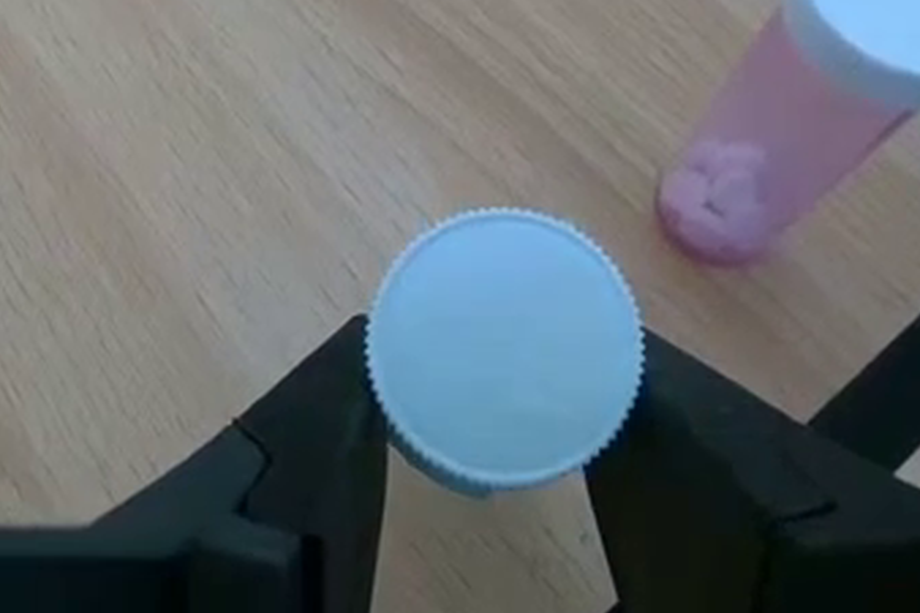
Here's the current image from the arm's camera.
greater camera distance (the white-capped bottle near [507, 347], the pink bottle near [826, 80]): pink bottle
